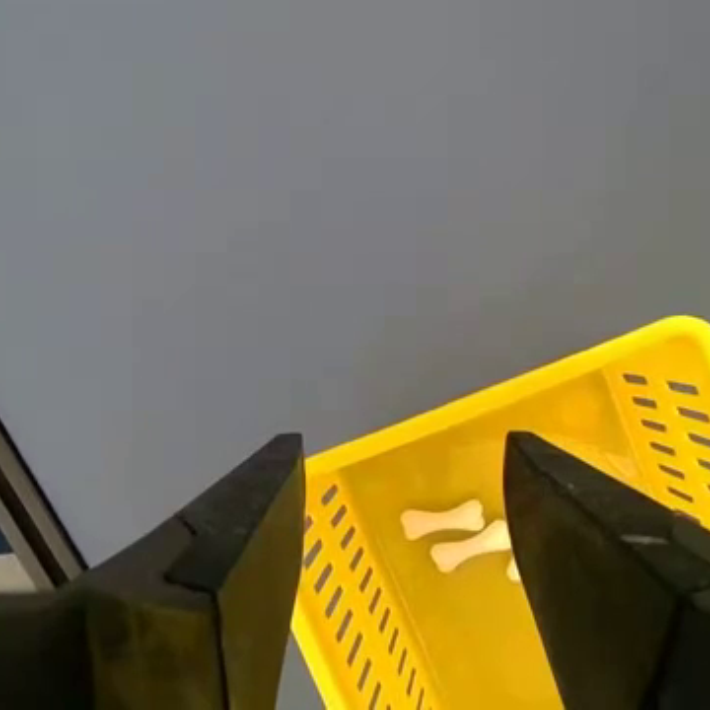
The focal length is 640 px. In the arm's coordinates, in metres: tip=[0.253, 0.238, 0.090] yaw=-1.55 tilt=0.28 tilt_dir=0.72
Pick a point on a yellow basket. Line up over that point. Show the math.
Yellow basket: pixel (417, 638)
Spot straight below the gripper: (428, 416)
Offset right in the image ≈ -0.006 m
Offset up in the image ≈ -0.090 m
Image right, in the arm's axes = (cos(yaw), sin(yaw)) = (cos(-1.55), sin(-1.55)) = (0.021, -1.000)
Image up, in the arm's axes = (-sin(yaw), cos(yaw)) = (1.000, 0.021)
Move = offset right × image right + offset up × image up = -0.006 × (0.021, -1.000) + (-0.090) × (1.000, 0.021) = (-0.090, 0.004) m
Goal = tip + move = (0.253, 0.238) + (-0.090, 0.004) = (0.163, 0.242) m
Distance to move = √((-0.090)² + 0.004²) = 0.090 m
Lined up before moving (within 0.02 m)? 0.090 ≥ 0.02, so no
